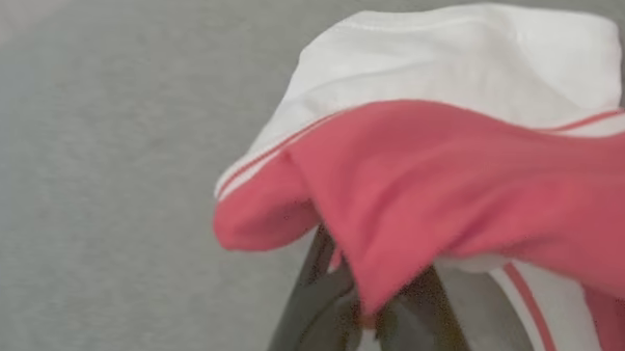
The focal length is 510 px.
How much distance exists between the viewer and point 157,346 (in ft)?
0.67

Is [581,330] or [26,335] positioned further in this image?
[26,335]

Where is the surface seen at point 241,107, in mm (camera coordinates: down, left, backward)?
(-30, 31, -228)

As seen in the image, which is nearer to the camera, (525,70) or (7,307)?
(525,70)

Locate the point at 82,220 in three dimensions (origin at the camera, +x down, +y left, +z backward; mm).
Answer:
(19, 98, -229)

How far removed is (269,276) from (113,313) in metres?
0.07

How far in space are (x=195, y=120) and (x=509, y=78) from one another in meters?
0.14

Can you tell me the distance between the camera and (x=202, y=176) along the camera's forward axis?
222mm

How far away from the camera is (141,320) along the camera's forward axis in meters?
0.21

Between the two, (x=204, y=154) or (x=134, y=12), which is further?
(x=134, y=12)

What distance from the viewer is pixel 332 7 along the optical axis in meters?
0.23

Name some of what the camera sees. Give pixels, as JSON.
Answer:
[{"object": "white sleeve panel", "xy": [460, 50]}]

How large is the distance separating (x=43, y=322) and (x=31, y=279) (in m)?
0.02

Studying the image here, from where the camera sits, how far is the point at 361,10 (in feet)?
0.73

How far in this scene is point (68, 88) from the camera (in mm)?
255

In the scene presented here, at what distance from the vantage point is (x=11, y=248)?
0.23 meters

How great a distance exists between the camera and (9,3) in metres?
0.77

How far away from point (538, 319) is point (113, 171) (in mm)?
184
